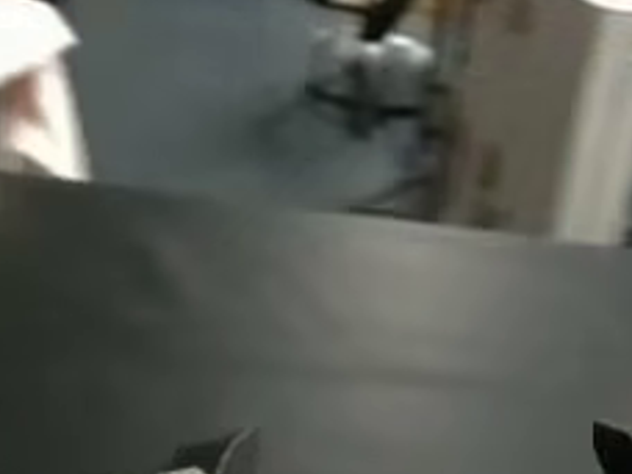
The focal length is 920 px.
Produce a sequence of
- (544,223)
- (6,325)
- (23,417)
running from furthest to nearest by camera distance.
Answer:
1. (544,223)
2. (6,325)
3. (23,417)

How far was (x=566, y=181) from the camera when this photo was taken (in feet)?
4.507

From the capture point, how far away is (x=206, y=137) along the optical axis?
126.28 inches

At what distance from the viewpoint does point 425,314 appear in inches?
20.30

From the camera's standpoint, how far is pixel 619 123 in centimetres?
133.3

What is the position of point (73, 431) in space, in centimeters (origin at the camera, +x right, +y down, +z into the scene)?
(-9.9, 7.9, 38.4)

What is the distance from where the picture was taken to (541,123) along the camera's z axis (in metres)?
1.484

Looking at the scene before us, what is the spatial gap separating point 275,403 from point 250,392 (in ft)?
0.047

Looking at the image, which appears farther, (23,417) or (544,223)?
(544,223)

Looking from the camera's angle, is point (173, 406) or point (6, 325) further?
point (6, 325)

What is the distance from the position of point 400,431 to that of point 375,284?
0.143 metres

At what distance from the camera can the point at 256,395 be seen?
42.4cm

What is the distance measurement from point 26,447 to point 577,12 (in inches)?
47.00

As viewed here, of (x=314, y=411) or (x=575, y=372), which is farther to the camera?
(x=575, y=372)

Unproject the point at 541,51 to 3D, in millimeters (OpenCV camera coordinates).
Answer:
(383, -314, 1507)

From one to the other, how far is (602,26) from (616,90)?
0.098 meters

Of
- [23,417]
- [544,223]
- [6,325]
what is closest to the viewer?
[23,417]

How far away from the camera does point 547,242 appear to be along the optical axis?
2.074ft

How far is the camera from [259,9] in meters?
5.432

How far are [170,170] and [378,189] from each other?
0.668 m

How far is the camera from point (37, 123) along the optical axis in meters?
1.189

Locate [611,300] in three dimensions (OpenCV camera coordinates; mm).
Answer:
(188, 40, 563)

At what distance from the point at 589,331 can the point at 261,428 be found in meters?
0.224
